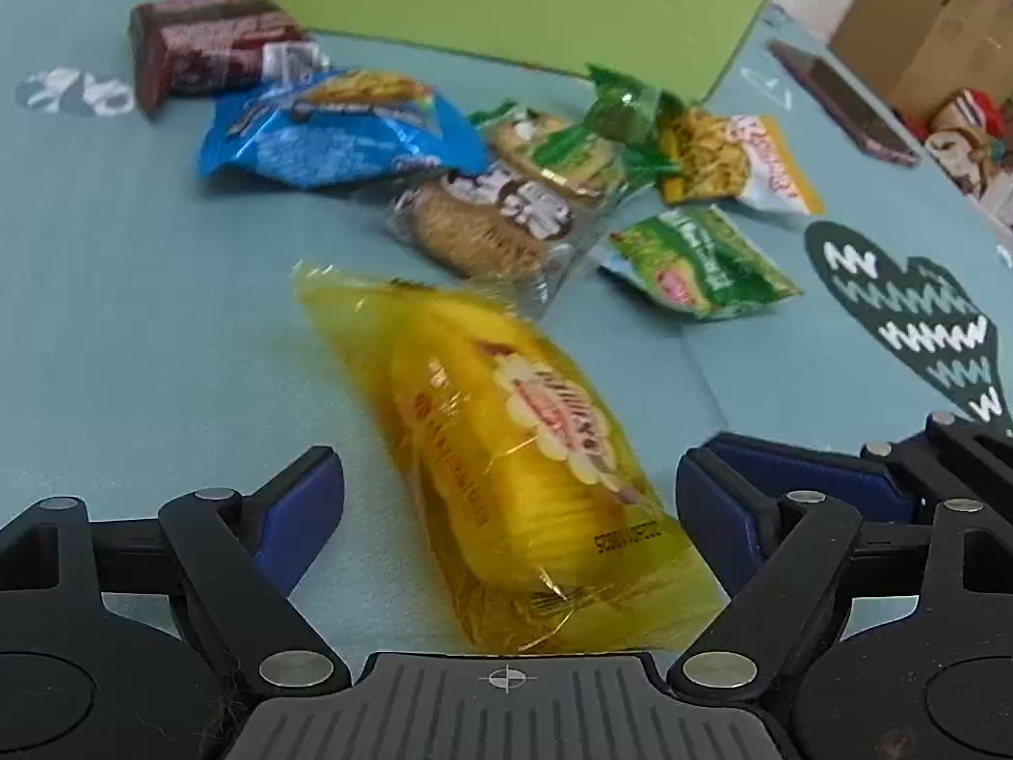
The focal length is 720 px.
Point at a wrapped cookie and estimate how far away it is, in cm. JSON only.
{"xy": [483, 228], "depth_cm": 21.8}
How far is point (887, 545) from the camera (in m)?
0.085
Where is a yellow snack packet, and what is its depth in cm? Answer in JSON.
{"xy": [531, 449], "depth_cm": 12.9}
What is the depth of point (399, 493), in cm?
17.2
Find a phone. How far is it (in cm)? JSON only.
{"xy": [839, 102], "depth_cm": 50.9}
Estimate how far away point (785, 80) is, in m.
0.519
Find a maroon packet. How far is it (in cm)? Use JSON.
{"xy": [203, 44], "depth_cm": 23.0}
